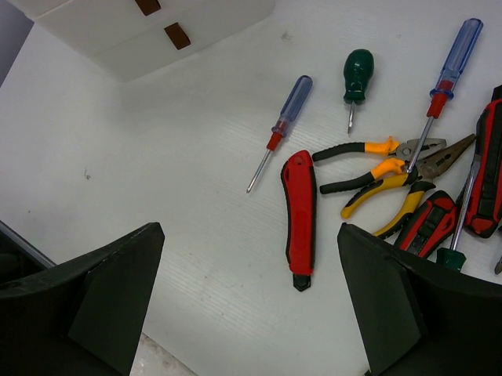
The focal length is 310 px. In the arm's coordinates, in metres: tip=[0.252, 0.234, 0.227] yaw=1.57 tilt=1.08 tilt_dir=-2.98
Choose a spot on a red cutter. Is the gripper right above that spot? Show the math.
Red cutter: at (300, 215)
Where the gripper would land: (303, 240)
Error right in the image ≈ -0.004 m
Error up in the image ≈ 0.027 m
Image right, in the arm's axes = (cos(yaw), sin(yaw)) = (cos(1.57), sin(1.57)) = (0.001, 1.000)
Image up, in the arm's axes = (-sin(yaw), cos(yaw)) = (-1.000, 0.001)
Move = error right * image right + error up * image up = -0.004 * (0.001, 1.000) + 0.027 * (-1.000, 0.001) = (-0.027, -0.004) m
Target = tip + move = (0.252, 0.234) + (-0.027, -0.004) = (0.225, 0.230) m
Length of the move = sqrt((-0.027)^2 + (-0.004)^2) = 0.027 m
Lined up (within 0.02 m)? 0.027 >= 0.02, so no
